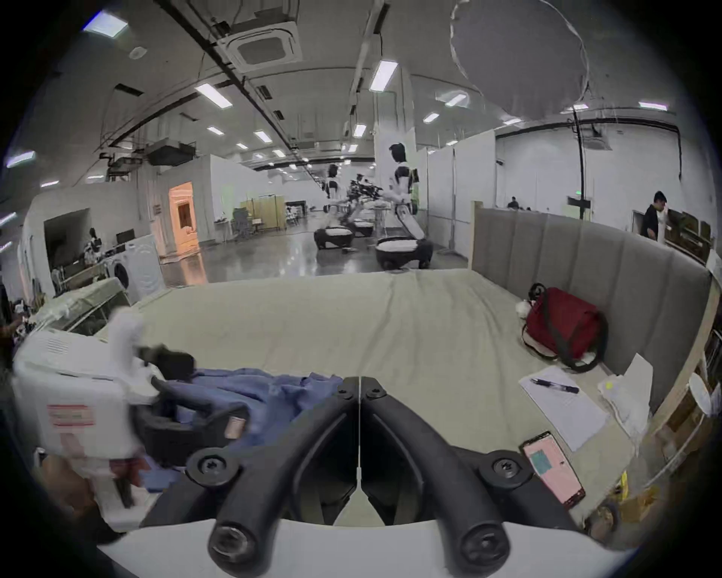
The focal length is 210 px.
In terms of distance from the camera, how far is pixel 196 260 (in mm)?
4140

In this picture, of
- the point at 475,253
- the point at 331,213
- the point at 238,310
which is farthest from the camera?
the point at 331,213

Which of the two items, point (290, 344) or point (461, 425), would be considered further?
point (290, 344)

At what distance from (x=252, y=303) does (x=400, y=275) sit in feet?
2.28

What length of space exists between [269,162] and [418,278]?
8.01 metres

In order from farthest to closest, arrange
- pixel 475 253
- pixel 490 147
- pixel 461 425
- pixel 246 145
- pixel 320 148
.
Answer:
1. pixel 320 148
2. pixel 246 145
3. pixel 490 147
4. pixel 475 253
5. pixel 461 425

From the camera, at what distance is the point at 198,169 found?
4838 mm

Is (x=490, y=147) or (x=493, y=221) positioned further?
(x=490, y=147)

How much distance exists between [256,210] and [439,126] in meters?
8.45

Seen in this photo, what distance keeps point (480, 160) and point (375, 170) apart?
378.6cm

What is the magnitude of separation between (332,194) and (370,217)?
5.638 feet

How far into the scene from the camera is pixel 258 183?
663.0cm

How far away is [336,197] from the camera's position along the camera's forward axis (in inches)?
139.31

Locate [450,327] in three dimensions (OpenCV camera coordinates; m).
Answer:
(0.264, 0.113, 0.587)

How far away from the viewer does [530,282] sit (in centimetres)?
64.5

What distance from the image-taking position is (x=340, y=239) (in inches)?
147.85

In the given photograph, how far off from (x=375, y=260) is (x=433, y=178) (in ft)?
6.73

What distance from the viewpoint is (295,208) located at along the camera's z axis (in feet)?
23.41

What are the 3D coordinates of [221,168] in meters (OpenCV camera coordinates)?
(-4.693, -4.062, 5.406)

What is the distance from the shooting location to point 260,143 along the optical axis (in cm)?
586.5

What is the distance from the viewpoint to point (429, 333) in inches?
22.51

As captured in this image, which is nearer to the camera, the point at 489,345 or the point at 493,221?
the point at 489,345

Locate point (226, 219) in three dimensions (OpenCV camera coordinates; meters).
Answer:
(-4.448, -2.303, 5.942)
